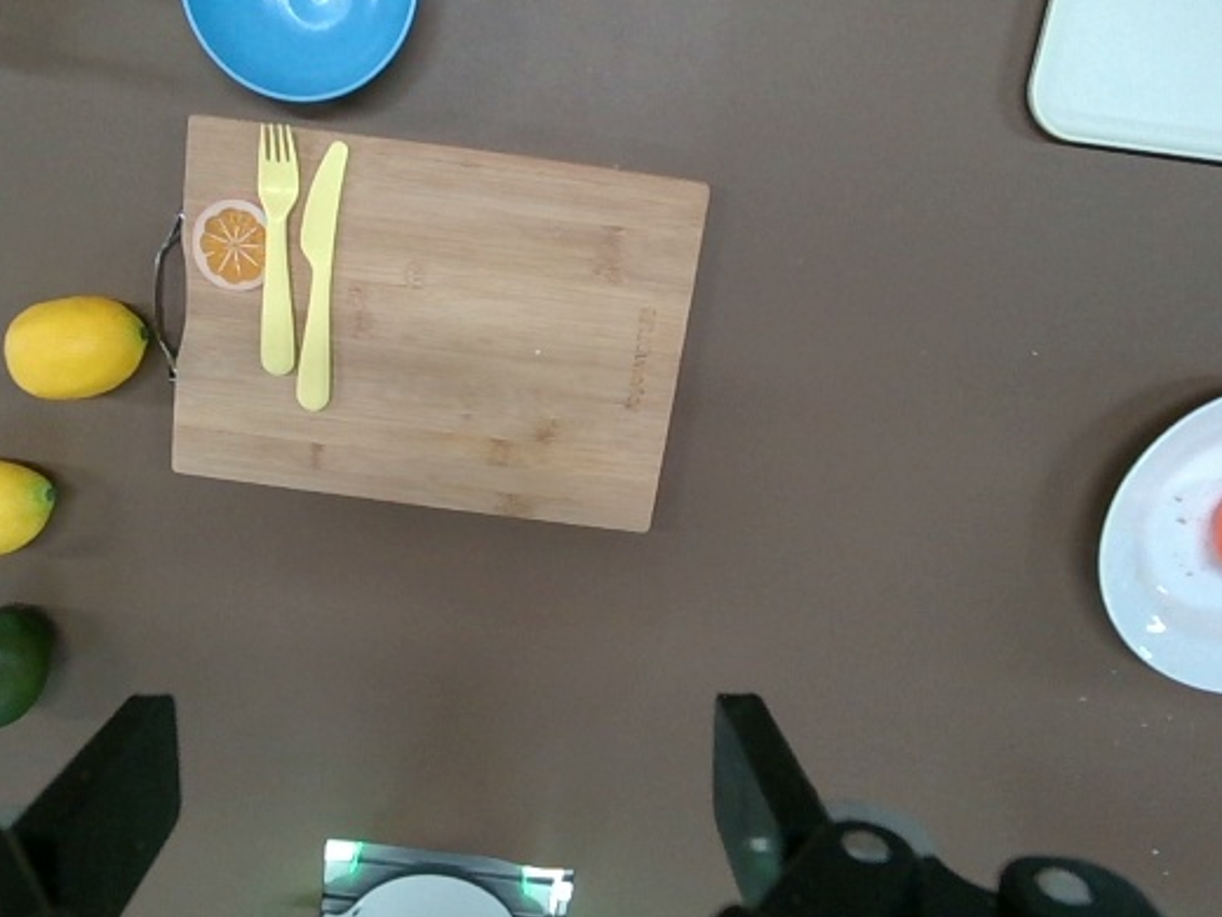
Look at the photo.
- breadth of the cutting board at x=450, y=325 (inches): 12.8
